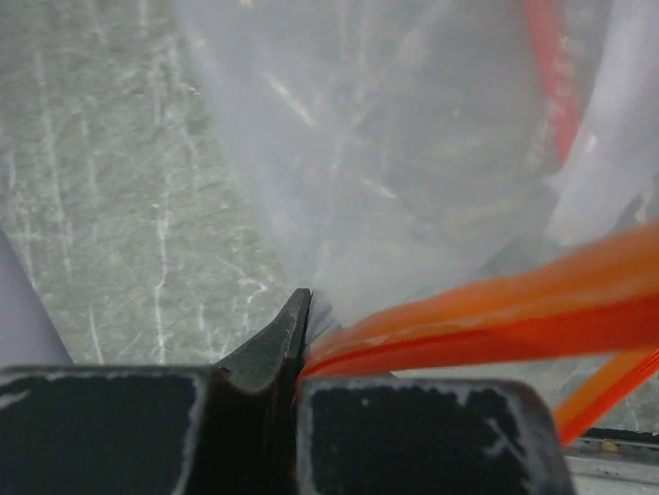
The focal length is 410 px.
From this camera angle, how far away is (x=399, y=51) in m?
0.218

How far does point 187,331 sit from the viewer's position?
1.179 feet

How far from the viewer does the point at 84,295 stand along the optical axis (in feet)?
1.250

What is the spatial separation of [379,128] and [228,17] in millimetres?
111

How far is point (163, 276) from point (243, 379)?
0.969 feet

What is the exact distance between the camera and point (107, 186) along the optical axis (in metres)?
0.317

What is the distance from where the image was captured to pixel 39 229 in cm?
36.1

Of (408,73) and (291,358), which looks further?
(408,73)

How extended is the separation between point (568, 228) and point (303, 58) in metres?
0.182

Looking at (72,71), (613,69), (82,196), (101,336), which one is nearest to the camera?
(613,69)

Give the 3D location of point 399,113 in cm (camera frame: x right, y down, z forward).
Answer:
(4.0, -7.7, 23.1)

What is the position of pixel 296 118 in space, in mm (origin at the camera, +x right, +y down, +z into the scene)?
(-20, -80, 250)

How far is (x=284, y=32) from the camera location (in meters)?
0.231

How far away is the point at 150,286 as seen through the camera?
1.148 feet

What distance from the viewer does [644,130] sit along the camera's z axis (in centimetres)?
20.1

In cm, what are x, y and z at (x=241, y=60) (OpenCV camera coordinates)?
(-5.4, -11.4, 24.5)

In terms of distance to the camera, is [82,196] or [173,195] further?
[82,196]

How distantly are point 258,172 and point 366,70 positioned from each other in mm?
96

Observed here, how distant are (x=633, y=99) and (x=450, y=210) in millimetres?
103

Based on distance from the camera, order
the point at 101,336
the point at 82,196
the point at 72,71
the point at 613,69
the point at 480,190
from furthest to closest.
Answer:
1. the point at 101,336
2. the point at 82,196
3. the point at 72,71
4. the point at 480,190
5. the point at 613,69

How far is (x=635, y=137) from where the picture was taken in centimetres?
20.3

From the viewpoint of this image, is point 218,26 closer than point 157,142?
Yes
